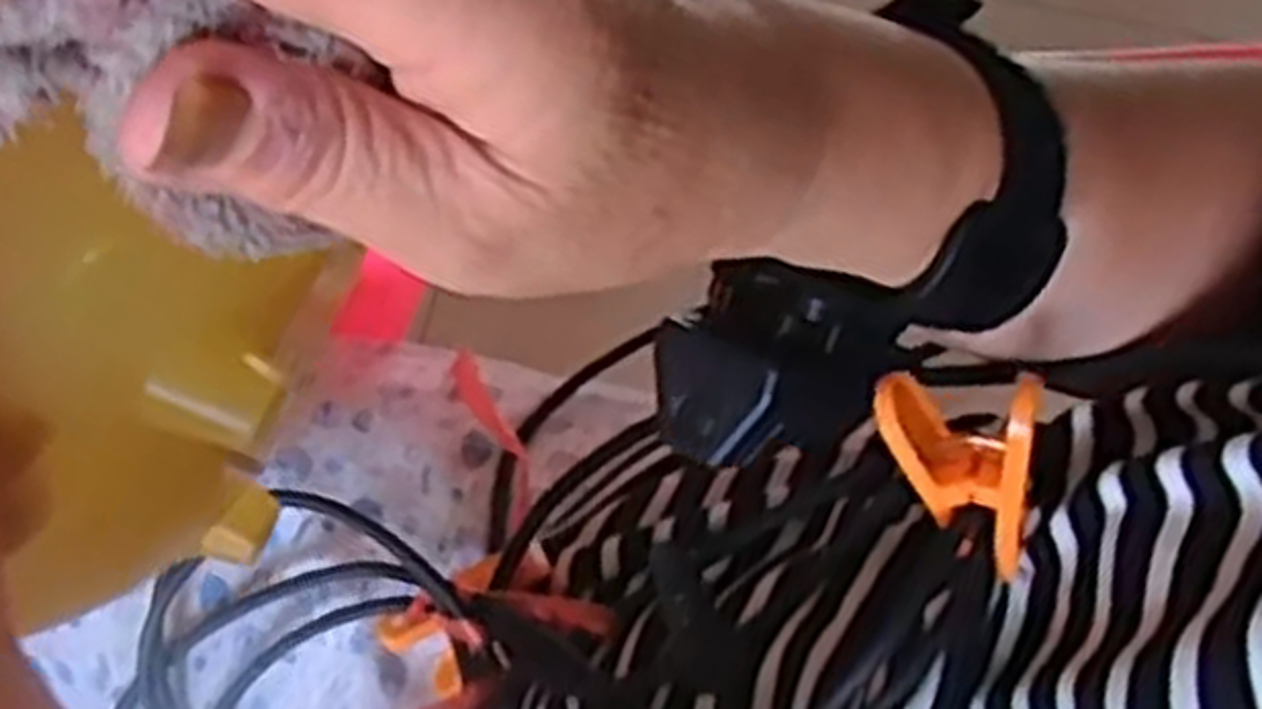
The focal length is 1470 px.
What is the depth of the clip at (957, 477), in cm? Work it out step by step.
Opposite edges: (1012, 386), (1011, 581)
Physical span ≈ 4.3 cm
Span in the image = sqrt((1012 - 1011)^2 + (581 - 386)^2) = 195 px
Depth = focal length * physical span / span in the image = 1470 * 4.3 / 195 = 32.4 cm
